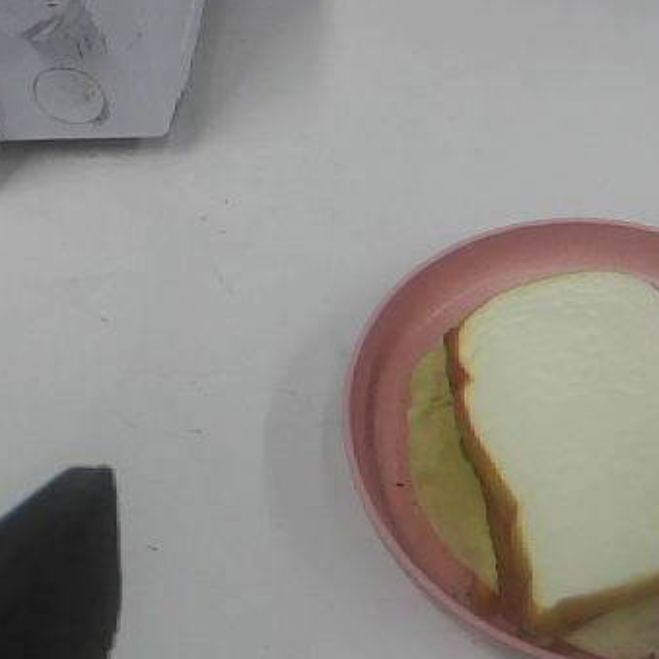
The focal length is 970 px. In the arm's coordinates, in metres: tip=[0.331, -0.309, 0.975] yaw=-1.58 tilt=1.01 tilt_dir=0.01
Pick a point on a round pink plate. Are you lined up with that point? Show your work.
Round pink plate: pixel (418, 341)
Going straight down, the gripper lands: below the picture
Offset right in the picture ~ 0.011 m
Offset up in the picture ~ 0.193 m
Picture right, in the arm's axes = (cos(yaw), sin(yaw)) = (cos(-1.58), sin(-1.58)) = (-0.009, -1.000)
Picture up, in the arm's axes = (-sin(yaw), cos(yaw)) = (1.000, -0.009)
Move = offset right * picture right + offset up * picture up = 0.011 * (-0.009, -1.000) + 0.193 * (1.000, -0.009) = (0.193, -0.013) m
Goal = tip + move = (0.331, -0.309) + (0.193, -0.013) = (0.524, -0.322) m
Length of the move = sqrt(0.193**2 + (-0.013)**2) = 0.193 m
Lined up (within 0.02 m)? 0.193 >= 0.02, so no
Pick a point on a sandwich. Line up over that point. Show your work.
Sandwich: pixel (609, 436)
Going straight down, the gripper lands: below the picture
Offset right in the picture ~ 0.079 m
Offset up in the picture ~ 0.121 m
Picture right, in the arm's axes = (cos(yaw), sin(yaw)) = (cos(-1.58), sin(-1.58)) = (-0.009, -1.000)
Picture up, in the arm's axes = (-sin(yaw), cos(yaw)) = (1.000, -0.009)
Move = offset right * picture right + offset up * picture up = 0.079 * (-0.009, -1.000) + 0.121 * (1.000, -0.009) = (0.120, -0.080) m
Goal = tip + move = (0.331, -0.309) + (0.120, -0.080) = (0.451, -0.389) m
Length of the move = sqrt(0.120**2 + (-0.080)**2) = 0.144 m
Lined up to begin with (within 0.02 m)? 0.144 >= 0.02, so no
